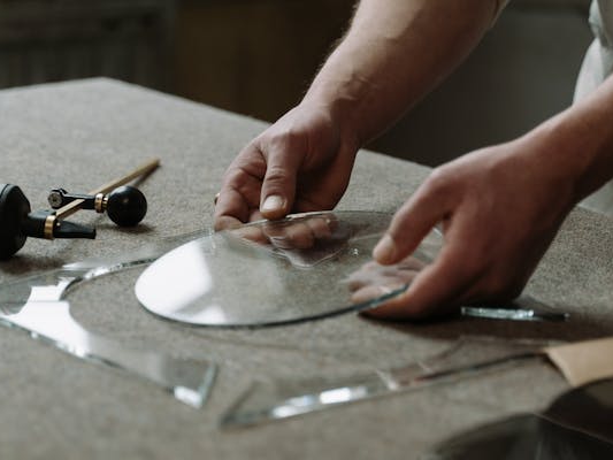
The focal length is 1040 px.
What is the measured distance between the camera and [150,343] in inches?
28.0

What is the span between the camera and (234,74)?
129 inches

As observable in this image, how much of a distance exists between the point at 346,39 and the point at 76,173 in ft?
1.10

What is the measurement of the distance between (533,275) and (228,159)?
488 mm

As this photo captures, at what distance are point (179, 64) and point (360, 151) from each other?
202 cm

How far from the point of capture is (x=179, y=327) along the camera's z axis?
0.74 m

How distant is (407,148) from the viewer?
3507mm

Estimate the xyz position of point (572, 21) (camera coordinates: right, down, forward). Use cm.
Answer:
(74, -58, 286)

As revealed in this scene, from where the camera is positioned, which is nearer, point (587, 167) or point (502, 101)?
point (587, 167)

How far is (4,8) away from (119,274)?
209 cm

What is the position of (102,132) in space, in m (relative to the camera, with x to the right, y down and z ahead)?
(-0.26, -0.12, 1.34)

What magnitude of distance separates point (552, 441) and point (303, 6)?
288cm

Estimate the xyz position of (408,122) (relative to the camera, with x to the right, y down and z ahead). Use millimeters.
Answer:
(344, -362, 3481)

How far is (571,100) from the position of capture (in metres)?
2.96

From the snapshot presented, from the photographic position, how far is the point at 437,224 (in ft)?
2.49

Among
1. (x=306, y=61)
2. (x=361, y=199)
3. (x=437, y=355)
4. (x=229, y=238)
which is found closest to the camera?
(x=437, y=355)

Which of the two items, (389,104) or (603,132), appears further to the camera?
(389,104)

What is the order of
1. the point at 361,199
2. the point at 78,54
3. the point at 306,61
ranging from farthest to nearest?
the point at 306,61, the point at 78,54, the point at 361,199

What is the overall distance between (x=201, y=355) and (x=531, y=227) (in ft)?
0.80

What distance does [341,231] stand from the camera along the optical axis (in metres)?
0.87

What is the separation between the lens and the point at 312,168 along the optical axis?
101cm

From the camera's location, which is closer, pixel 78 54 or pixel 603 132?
pixel 603 132

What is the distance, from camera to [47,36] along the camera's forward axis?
2.82m
